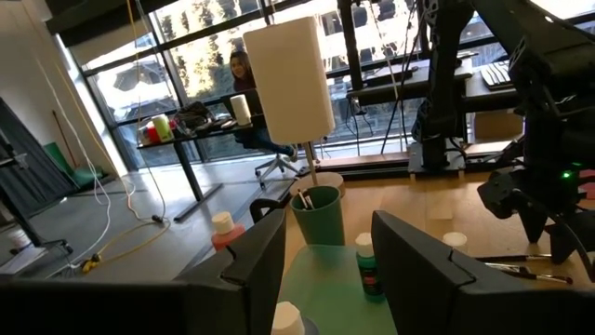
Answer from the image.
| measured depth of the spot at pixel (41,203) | 390.0 cm |
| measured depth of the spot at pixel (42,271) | 255.3 cm |
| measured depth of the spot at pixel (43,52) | 389.4 cm |
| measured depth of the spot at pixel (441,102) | 63.8 cm |
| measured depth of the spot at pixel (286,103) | 63.9 cm |
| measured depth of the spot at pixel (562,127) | 33.9 cm |
